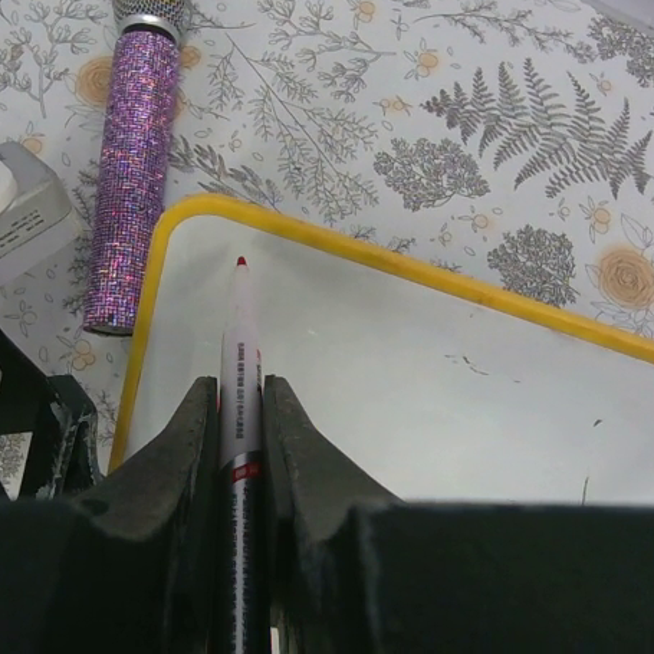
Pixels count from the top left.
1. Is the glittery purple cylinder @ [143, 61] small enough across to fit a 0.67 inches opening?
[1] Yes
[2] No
[2] No
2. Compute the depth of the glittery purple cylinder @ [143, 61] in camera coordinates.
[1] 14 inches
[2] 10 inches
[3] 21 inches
[1] 14 inches
